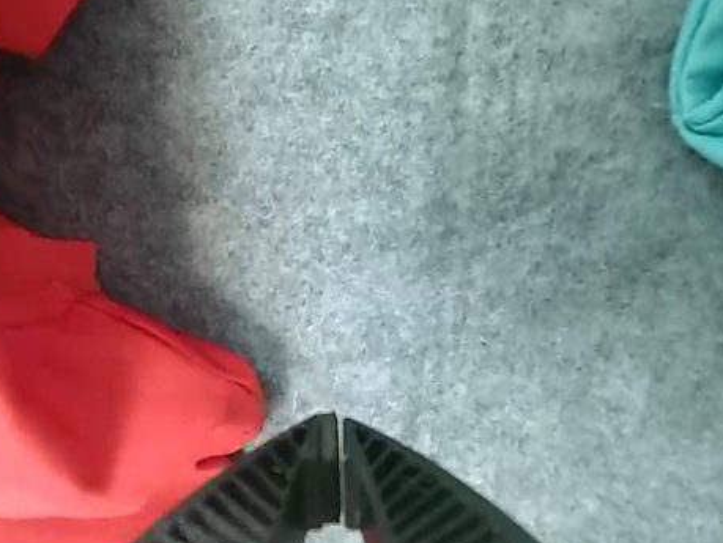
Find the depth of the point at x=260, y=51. 6.7in
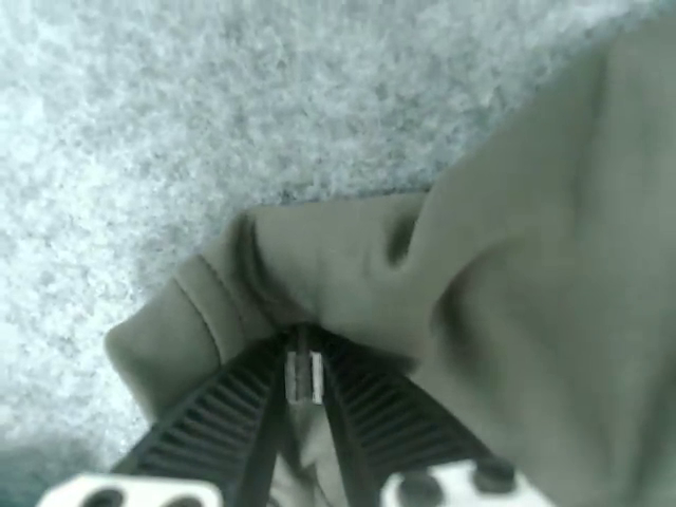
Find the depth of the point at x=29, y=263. 4.5in
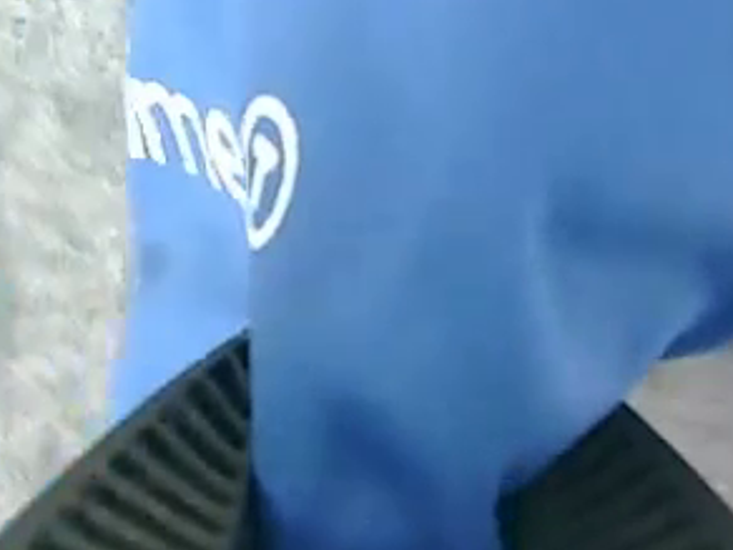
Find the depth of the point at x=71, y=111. 8.8in
